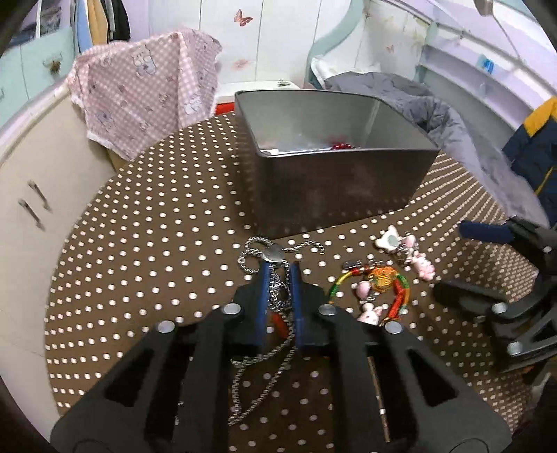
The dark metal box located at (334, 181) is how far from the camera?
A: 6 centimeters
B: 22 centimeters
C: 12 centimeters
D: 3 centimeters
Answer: C
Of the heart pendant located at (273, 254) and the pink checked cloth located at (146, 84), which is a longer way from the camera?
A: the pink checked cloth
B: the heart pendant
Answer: A
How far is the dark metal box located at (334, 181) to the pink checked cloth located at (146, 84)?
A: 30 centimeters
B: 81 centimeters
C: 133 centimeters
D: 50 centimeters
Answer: B
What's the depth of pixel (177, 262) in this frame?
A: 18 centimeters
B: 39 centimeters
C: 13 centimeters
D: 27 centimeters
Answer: C
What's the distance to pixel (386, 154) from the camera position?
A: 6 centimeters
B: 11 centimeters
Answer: B
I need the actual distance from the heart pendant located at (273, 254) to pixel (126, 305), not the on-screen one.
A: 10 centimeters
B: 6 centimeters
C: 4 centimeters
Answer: A
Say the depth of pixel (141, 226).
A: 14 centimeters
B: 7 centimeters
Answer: A
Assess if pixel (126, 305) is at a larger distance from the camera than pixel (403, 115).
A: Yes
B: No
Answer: B
